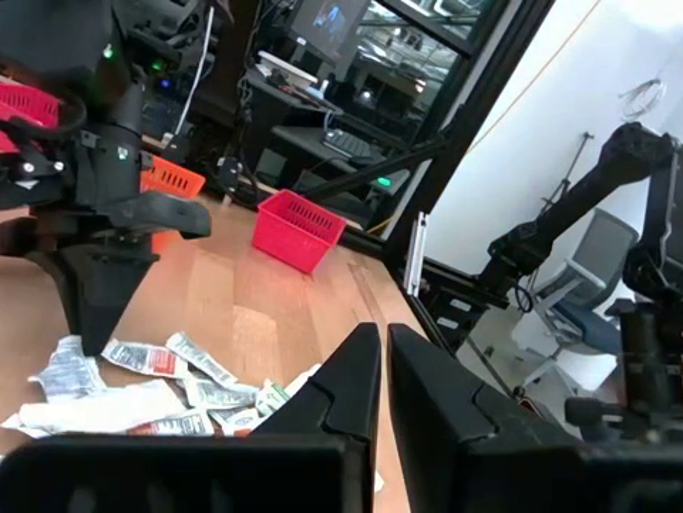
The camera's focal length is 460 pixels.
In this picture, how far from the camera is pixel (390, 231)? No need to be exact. 84 centimetres
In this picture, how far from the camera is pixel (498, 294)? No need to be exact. 102 centimetres
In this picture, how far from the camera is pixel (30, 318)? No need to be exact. 32 centimetres
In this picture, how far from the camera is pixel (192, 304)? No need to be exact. 44 centimetres
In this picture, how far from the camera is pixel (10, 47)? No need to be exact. 23 centimetres
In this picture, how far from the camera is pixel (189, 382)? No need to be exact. 32 centimetres
